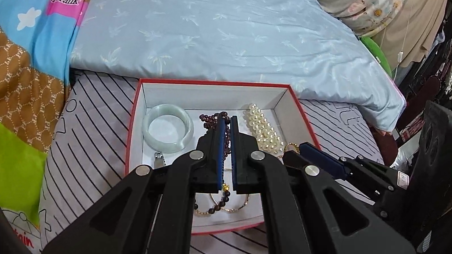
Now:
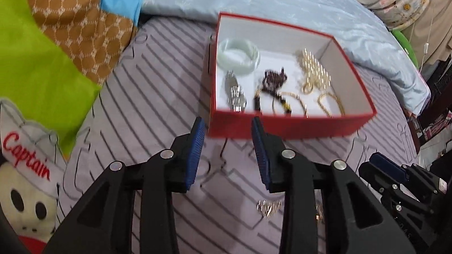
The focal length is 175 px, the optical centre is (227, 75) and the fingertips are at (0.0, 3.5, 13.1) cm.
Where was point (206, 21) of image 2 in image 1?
[135, 77]
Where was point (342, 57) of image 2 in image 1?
[298, 112]
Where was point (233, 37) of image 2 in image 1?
[161, 103]
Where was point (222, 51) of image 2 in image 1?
[147, 126]
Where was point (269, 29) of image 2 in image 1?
[205, 90]
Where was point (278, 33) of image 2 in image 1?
[216, 93]
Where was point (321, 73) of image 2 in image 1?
[271, 137]
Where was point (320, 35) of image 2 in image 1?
[271, 87]
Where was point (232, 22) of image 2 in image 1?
[157, 87]
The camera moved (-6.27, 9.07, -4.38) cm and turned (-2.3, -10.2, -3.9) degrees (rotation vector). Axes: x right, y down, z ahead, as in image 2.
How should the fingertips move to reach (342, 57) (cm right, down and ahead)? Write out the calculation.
Same point in image 1: (298, 112)
Lens distortion: too large to triangulate
Estimated depth ~ 26.7 cm
Right of the camera ~ 20.9 cm
Down from the camera ~ -3.2 cm
From the fingertips = (right, down, depth) - fingertips = (20.9, -3.2, 26.7) - (0.0, 3.5, 13.1) = (20.9, -6.7, 13.6) cm
Would the fingertips close on that exact spot? no
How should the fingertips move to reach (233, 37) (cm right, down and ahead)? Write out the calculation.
Same point in image 1: (161, 103)
Lens distortion: small
Without the rotation = (161, 103) rotated by (2.3, 10.2, 3.9) degrees = (194, 91)
Disparity in y = 91 - 37 = 54 px
Pixels from centre = 91 - 75 = 16 px
Depth = (focal length * move down - pixels from centre * move ahead) / disparity = (175 * 9.07 - 16 * (-4.38)) / 54 = (1587.25 - (-70.08)) / 54 = 1657.33 / 54 = 30.7 cm
Right of the camera ~ 1.2 cm
Down from the camera ~ -6.9 cm
From the fingertips = (right, down, depth) - fingertips = (1.2, -6.9, 30.7) - (0.0, 3.5, 13.1) = (1.2, -10.4, 17.6) cm
Would the fingertips close on that exact spot? no
